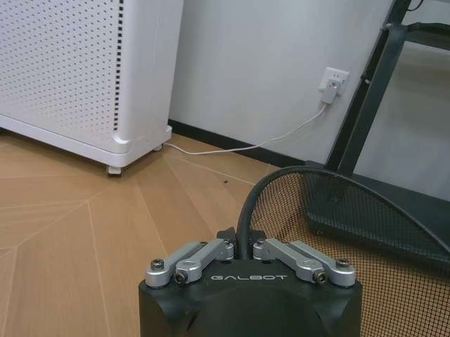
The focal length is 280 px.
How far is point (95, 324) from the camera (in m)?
0.45
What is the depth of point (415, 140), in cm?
101.5
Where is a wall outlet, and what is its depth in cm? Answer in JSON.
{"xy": [332, 74], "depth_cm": 100.5}
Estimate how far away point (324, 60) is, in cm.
100.4
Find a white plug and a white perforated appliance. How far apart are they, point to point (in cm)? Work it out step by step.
White plug: pixel (332, 89), depth ≈ 99.9 cm
White perforated appliance: pixel (88, 64), depth ≈ 68.9 cm
Offset in the image plane ≈ 73.4 cm
Depth offset = 99.9 - 68.9 = 31.0 cm
Straight-line distance = √(offset in the image plane² + depth offset²) = √(73.4² + 31.0²) = 79.7 cm
